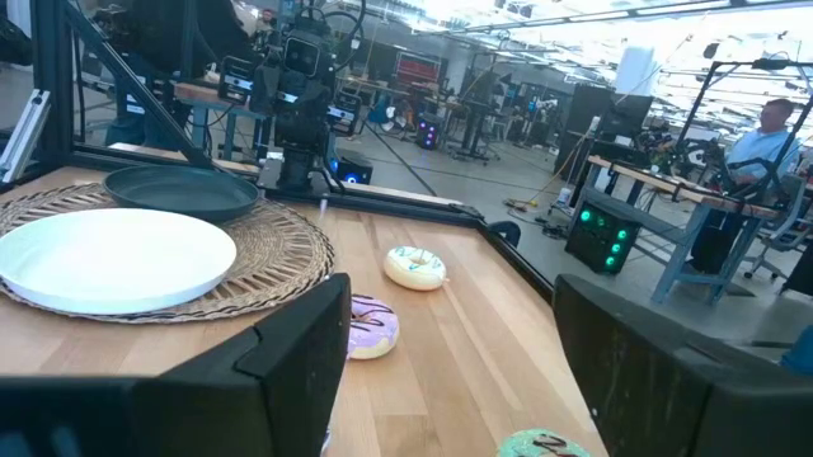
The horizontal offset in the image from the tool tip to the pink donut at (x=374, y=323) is 4 cm to the left.
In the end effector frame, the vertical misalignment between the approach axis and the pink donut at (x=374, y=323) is 17 cm down.
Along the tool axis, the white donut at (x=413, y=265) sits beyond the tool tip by 39 cm.
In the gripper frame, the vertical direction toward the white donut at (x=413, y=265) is down.
